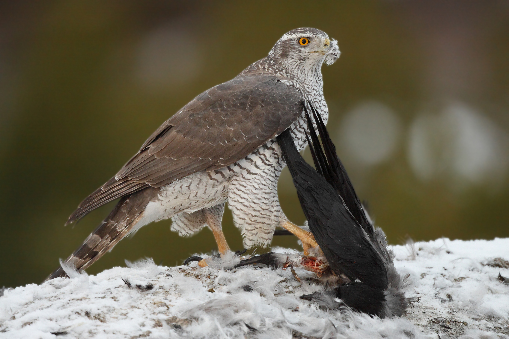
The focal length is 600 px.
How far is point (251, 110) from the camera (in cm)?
105.1
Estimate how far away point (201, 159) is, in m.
1.038
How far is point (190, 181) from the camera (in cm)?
104.9
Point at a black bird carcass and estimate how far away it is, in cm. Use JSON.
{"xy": [340, 234], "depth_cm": 89.7}
